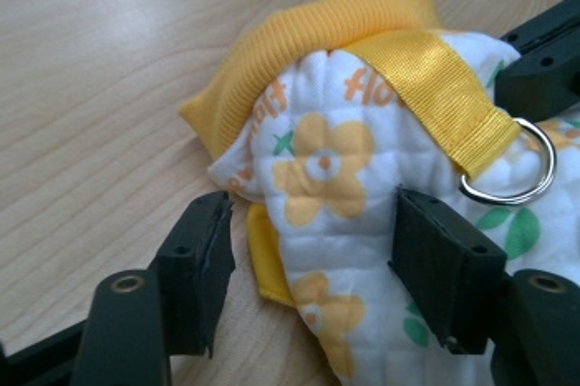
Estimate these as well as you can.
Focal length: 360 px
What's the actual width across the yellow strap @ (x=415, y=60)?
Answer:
0.018 m
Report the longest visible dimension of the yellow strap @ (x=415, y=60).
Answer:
0.045 m
